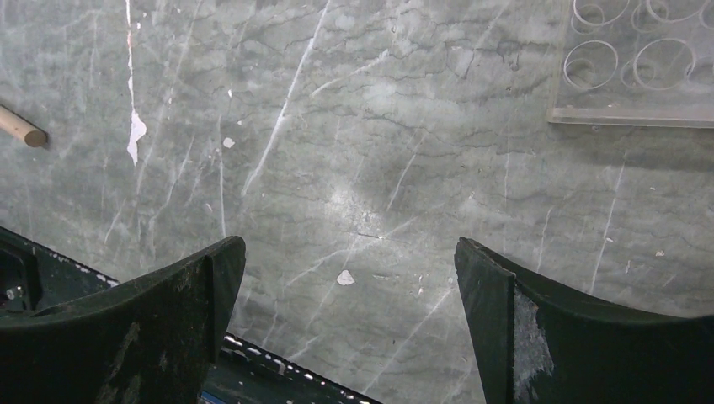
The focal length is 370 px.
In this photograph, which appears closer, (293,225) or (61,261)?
(293,225)

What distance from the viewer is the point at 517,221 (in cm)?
16.4

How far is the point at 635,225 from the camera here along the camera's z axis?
147 millimetres

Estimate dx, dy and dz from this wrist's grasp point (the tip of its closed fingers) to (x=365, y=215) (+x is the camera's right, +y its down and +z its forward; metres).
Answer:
(0.007, -0.010, 0.044)

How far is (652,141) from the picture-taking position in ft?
0.45

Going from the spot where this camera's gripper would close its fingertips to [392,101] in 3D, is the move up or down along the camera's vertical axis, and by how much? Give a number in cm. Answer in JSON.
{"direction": "up", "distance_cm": 6.6}

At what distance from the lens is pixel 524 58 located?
0.490ft

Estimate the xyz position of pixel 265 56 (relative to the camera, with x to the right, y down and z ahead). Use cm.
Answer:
(-5.3, -7.8, 19.7)

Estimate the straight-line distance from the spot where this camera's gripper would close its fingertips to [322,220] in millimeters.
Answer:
59

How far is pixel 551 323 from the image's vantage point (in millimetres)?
72

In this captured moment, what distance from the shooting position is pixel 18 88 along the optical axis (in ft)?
0.96

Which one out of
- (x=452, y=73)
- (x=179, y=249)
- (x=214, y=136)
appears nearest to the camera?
(x=452, y=73)

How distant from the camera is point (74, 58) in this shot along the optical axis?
25.8 centimetres

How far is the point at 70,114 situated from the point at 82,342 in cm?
28.5

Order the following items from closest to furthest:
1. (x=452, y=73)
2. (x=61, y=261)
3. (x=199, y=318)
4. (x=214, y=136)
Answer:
(x=199, y=318) < (x=452, y=73) < (x=214, y=136) < (x=61, y=261)

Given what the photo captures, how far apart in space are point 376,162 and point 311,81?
54 millimetres

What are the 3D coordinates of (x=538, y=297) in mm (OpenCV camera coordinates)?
(39, 22, 82)

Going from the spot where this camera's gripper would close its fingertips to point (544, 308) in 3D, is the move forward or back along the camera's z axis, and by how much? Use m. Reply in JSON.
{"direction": "back", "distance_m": 0.074}

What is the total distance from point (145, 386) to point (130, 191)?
224 millimetres

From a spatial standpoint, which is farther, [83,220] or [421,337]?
[83,220]

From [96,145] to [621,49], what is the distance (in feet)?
1.06

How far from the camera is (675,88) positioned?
0.13m

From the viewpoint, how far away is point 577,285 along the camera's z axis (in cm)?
16.0

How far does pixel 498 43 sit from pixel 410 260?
10.8 centimetres

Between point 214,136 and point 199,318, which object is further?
point 214,136

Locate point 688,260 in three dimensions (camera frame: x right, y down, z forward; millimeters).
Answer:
(128, 24, 142)

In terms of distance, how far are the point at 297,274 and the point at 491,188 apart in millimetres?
123
